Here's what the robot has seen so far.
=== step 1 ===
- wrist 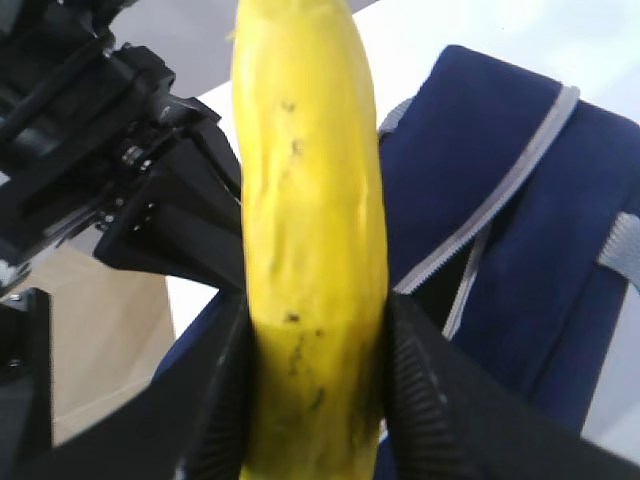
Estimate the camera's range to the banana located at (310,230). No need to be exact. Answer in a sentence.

Relative to the camera, the banana located at (310,230) sits at a depth of 0.10 m.

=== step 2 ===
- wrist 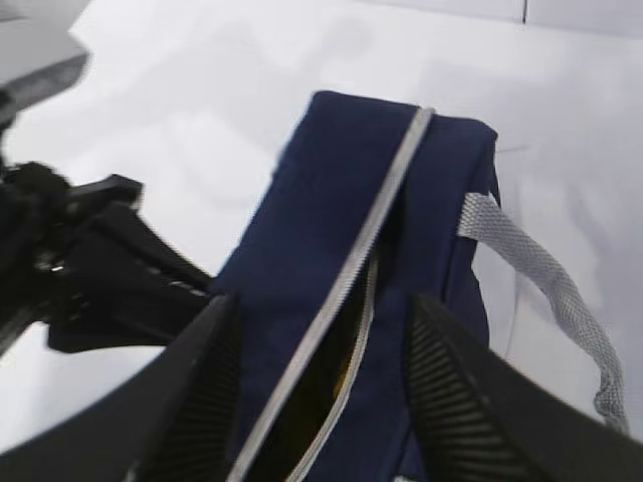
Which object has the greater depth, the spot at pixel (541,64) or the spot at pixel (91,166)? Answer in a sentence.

Between the spot at pixel (541,64) and the spot at pixel (91,166), the one lying at greater depth is the spot at pixel (91,166).

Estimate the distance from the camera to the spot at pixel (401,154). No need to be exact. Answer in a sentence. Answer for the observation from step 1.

The distance between the lens and the spot at pixel (401,154) is 0.18 m.

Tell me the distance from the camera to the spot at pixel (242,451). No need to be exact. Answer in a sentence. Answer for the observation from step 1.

The camera is separated from the spot at pixel (242,451) by 0.10 m.

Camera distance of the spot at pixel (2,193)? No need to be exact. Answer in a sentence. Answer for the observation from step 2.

Looking through the camera, the spot at pixel (2,193) is about 0.18 m away.

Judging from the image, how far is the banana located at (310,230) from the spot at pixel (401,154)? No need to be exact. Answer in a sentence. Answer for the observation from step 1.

The distance separating the banana located at (310,230) and the spot at pixel (401,154) is roughly 0.09 m.

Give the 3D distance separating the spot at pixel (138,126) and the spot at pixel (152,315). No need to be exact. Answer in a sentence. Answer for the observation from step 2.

The Euclidean distance from the spot at pixel (138,126) to the spot at pixel (152,315) measures 0.43 m.

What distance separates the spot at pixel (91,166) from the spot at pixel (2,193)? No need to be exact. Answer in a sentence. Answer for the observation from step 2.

The distance of the spot at pixel (91,166) from the spot at pixel (2,193) is about 0.43 m.

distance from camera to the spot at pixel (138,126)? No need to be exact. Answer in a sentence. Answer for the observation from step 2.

The estimated depth of the spot at pixel (138,126) from the camera is 0.58 m.

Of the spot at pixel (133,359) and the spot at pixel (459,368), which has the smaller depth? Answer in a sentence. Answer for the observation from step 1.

Depth-wise, of the spot at pixel (133,359) and the spot at pixel (459,368), the nearer is the spot at pixel (459,368).

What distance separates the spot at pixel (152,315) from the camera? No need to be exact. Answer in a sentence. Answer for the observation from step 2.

The distance from the camera to the spot at pixel (152,315) is 0.21 m.

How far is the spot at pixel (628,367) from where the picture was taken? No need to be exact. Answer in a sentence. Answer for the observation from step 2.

The depth at the spot at pixel (628,367) is 0.34 m.

